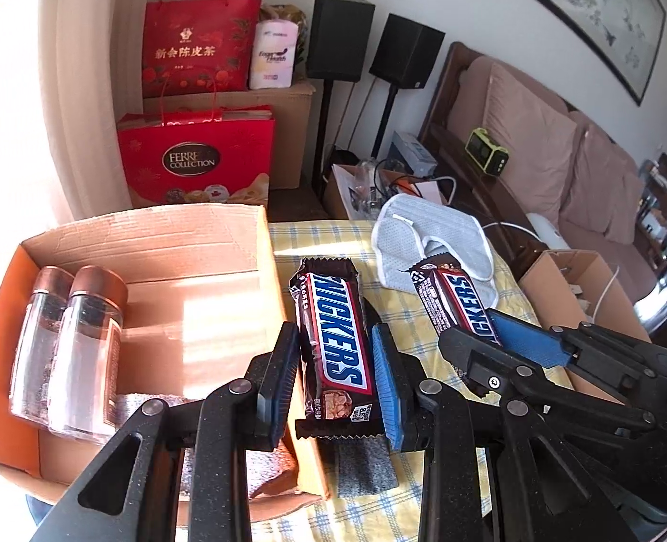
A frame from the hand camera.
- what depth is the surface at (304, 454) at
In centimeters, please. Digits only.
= 14.9
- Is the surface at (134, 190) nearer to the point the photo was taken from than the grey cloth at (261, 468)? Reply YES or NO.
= NO
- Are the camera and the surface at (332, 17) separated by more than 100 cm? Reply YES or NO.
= NO
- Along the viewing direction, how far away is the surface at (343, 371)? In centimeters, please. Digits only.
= 10.8
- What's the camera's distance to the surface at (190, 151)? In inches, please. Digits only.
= 18.7
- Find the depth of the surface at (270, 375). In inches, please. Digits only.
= 3.4
